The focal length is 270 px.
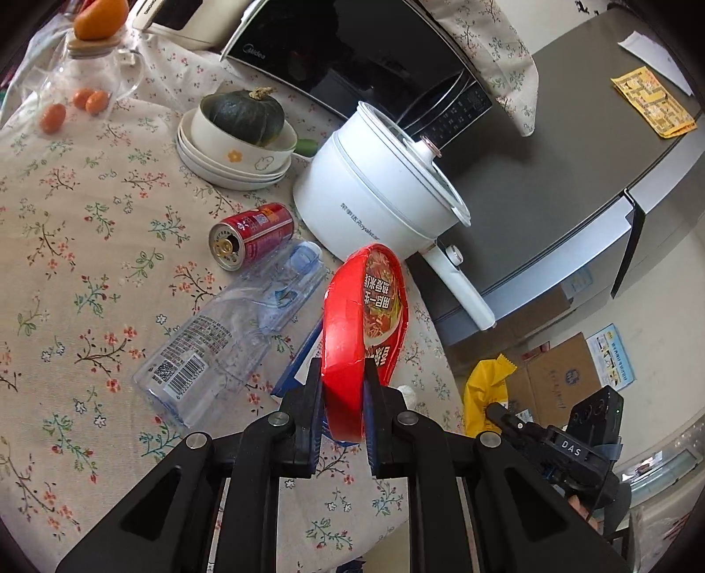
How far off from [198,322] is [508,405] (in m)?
1.220

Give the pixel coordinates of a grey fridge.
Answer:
[573, 185]

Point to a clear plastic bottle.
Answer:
(238,334)

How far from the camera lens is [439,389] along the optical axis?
0.397 m

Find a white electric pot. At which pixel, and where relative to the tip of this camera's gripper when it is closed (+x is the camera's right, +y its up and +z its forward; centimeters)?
(378, 198), offset (4.0, 15.0, 16.9)

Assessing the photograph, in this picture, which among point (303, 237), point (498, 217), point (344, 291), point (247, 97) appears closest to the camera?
point (344, 291)

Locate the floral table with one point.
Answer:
(66,220)

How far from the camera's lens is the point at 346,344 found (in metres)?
0.104

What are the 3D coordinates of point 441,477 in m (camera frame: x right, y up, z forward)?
(0.023, -0.043, 0.052)

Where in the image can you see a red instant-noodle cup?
[363, 318]

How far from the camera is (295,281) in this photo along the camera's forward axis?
252 millimetres

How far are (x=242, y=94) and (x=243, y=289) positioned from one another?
260 mm

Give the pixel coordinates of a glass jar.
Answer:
[88, 88]

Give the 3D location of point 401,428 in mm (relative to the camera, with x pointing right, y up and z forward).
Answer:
(17, -38, 72)

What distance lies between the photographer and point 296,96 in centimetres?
37.9

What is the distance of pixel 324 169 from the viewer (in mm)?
323

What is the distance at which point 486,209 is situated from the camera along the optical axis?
566 mm

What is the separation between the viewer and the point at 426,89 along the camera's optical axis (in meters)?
0.378

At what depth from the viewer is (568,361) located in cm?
80.6

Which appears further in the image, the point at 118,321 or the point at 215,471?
the point at 118,321

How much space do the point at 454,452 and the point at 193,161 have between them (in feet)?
1.146

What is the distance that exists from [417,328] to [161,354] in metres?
0.394

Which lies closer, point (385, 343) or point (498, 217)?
point (385, 343)
